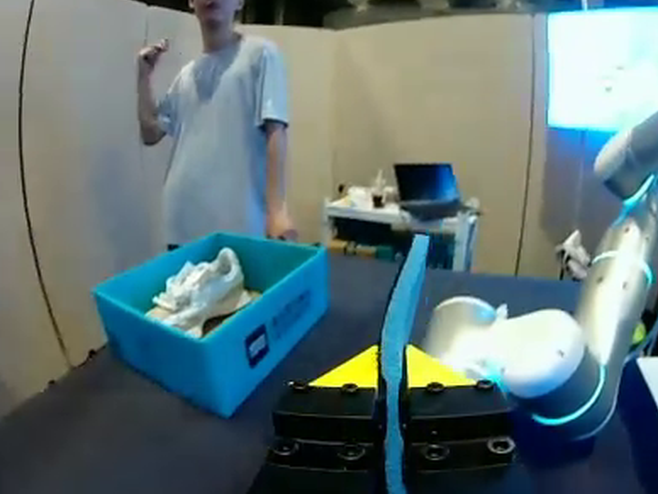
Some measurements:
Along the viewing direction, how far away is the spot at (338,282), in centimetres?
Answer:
Around 90.6 centimetres.
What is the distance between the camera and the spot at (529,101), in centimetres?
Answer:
Around 174.4 centimetres.
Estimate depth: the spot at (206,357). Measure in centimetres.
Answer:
Around 43.3 centimetres.
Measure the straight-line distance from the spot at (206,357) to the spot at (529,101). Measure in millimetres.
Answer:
Around 2119 millimetres.
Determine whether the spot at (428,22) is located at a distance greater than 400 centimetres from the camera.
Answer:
No.
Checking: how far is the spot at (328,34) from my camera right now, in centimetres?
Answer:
Around 240.2 centimetres.
